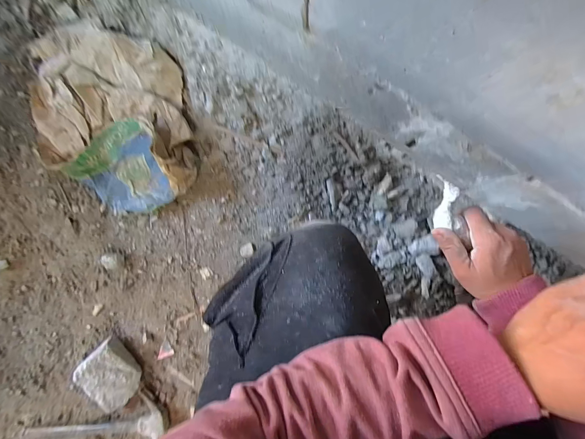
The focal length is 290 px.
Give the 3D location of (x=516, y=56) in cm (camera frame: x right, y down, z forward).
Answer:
(16.9, -12.3, 21.8)

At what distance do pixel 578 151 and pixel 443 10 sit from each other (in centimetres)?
19.1

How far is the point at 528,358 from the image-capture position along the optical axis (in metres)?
0.203

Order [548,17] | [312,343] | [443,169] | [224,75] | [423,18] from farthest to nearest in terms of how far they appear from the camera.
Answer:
[224,75]
[443,169]
[312,343]
[423,18]
[548,17]

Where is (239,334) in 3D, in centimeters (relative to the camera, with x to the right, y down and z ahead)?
(-5.6, 12.1, 30.4)

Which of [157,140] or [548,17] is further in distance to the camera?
[157,140]

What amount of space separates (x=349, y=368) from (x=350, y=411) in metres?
0.030

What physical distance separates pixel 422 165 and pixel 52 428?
2.823 feet

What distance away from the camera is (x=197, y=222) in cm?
55.7

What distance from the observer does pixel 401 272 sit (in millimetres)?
546

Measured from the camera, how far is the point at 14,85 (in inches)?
22.72

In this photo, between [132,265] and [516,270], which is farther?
[132,265]

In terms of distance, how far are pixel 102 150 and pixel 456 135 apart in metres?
0.583

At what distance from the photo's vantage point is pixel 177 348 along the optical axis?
57.3 centimetres

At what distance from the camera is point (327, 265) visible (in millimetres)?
311

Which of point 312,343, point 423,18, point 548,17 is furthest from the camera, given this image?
point 312,343

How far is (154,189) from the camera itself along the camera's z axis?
542 millimetres

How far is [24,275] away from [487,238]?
0.810m

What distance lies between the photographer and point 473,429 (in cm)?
20.0

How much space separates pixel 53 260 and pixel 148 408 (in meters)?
0.350

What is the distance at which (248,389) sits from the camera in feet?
0.771

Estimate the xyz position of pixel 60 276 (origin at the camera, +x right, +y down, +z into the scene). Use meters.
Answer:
(-0.474, 0.116, 0.591)

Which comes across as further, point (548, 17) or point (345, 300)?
point (345, 300)
